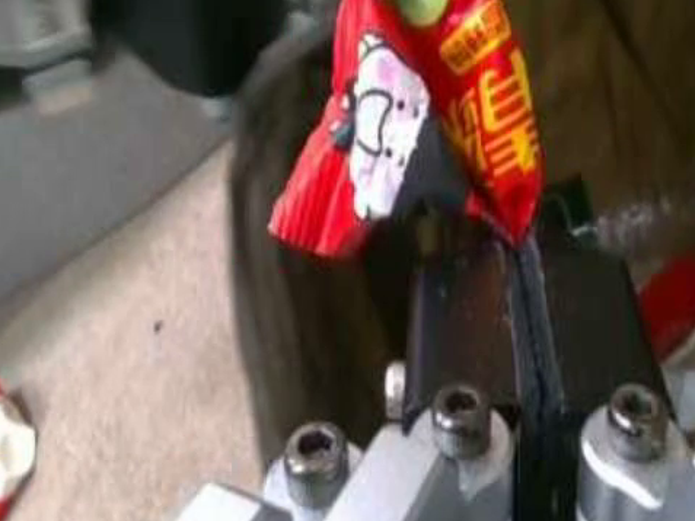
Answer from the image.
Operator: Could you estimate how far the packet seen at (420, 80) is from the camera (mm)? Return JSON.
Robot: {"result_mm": 120}
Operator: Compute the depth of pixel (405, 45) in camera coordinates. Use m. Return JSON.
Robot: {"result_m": 0.123}
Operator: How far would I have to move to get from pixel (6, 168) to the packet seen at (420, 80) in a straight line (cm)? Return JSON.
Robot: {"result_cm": 84.3}
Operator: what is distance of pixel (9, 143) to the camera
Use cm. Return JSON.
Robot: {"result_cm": 84.0}
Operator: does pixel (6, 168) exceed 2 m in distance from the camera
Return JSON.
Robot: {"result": false}
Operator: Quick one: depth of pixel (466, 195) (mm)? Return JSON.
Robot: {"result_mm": 128}
